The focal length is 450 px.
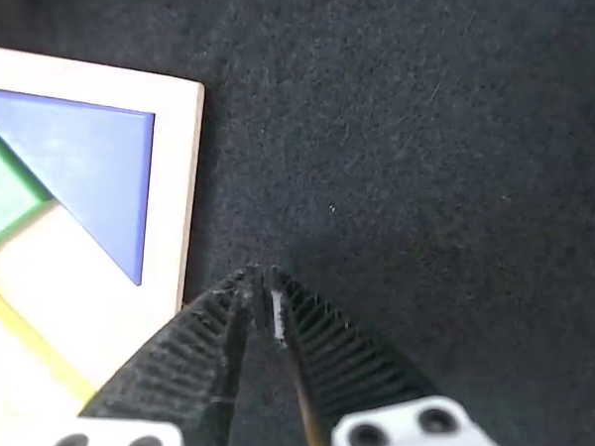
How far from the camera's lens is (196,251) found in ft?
0.437

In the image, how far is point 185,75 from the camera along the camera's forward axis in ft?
0.398

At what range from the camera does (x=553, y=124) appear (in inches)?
5.04

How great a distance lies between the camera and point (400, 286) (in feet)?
0.453

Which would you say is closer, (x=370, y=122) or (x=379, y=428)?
(x=379, y=428)

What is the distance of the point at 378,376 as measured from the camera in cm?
9.0

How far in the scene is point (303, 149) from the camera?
0.417ft

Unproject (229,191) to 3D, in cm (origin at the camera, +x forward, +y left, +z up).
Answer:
(12.9, 2.0, 0.9)

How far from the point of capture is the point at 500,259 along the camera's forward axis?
0.137 m

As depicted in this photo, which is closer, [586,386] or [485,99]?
[485,99]

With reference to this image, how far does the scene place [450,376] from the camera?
146mm

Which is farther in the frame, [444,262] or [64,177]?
[444,262]

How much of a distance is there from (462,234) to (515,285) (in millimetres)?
24

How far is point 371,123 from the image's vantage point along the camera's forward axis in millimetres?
126

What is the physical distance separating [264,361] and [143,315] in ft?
0.131

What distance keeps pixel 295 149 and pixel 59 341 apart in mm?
89

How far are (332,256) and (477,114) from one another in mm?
58

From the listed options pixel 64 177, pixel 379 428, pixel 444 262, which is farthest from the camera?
pixel 444 262

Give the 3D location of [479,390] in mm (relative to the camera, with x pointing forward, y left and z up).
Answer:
(148, -59, -55)

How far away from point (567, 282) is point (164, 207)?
123 mm

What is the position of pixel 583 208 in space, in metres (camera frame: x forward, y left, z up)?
(0.135, -0.085, 0.004)

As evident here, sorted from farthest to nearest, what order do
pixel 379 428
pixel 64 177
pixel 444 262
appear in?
1. pixel 444 262
2. pixel 64 177
3. pixel 379 428

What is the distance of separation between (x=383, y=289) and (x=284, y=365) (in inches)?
1.54
